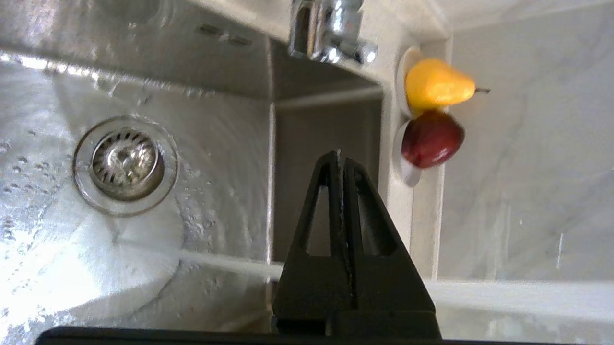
Q1. As seen in the photo, which lies farther from the camera: the point at (92, 243) or the point at (232, 224)?
A1. The point at (232, 224).

Q2. Of the point at (343, 19) and the point at (507, 160), is the latter farther from the camera?
A2. Yes.

Q3. How far is the point at (343, 19) to the point at (92, 243)?
A3. 372 mm.

Q4. Compute the depth of the point at (407, 64) in camera coordinates.
A4. 482 mm.

Q5. Could you estimate how far the point at (407, 60) is from the camera?
A5. 484 mm.

Q6. distance from camera to the point at (520, 84)?
A6. 466 mm.

Q7. So how far is the point at (407, 64) from the point at (232, 224)?
A7. 384 mm.

Q8. What is the direct line distance between the point at (507, 160) and the point at (407, 60)?
A8. 219 mm.

